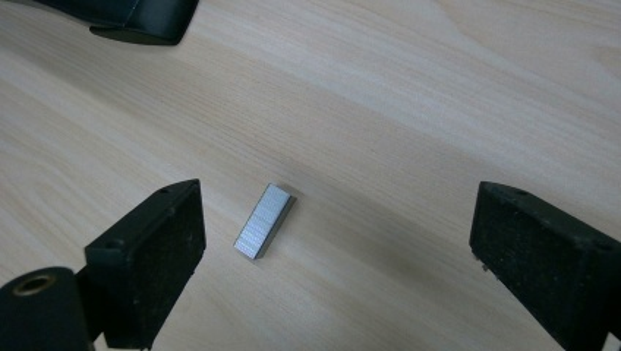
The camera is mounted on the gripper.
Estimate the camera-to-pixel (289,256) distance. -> 150 mm
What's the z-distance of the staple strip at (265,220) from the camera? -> 145 mm
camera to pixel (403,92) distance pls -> 152 mm
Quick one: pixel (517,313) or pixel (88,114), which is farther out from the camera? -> pixel (88,114)
